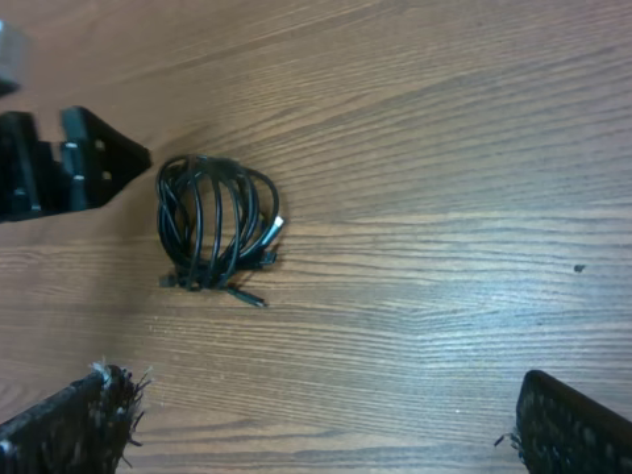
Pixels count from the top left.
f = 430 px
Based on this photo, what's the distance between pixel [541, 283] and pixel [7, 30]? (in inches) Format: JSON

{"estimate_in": 15.7}

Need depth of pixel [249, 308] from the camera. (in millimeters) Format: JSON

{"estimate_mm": 379}

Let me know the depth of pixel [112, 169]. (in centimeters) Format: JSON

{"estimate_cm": 31.5}

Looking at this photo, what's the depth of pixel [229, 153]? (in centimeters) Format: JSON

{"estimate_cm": 43.7}

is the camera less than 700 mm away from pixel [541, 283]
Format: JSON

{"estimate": true}

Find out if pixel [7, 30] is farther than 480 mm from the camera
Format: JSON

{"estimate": false}

